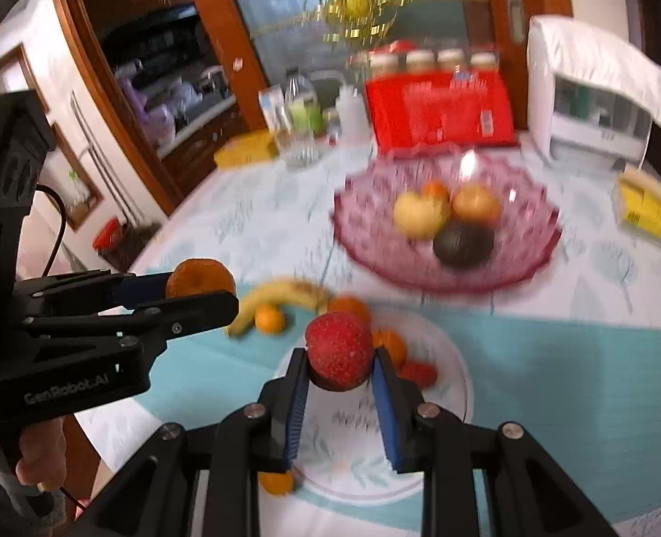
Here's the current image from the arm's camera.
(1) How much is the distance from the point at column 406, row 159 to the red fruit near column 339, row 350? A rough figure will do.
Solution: Around 37 centimetres, point to point.
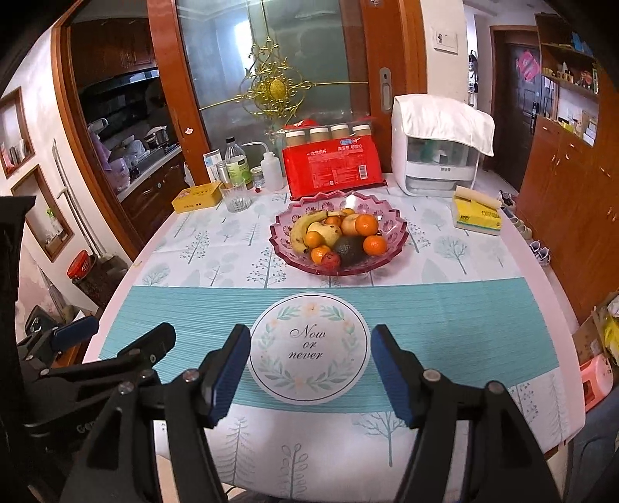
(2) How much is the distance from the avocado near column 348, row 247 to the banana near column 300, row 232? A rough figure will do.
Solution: Around 10 centimetres, point to point.
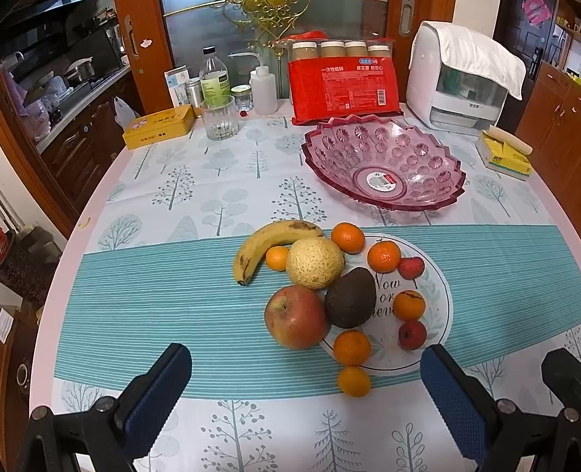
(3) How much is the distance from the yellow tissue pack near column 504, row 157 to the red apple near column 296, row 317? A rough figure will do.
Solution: Around 60 centimetres, point to point.
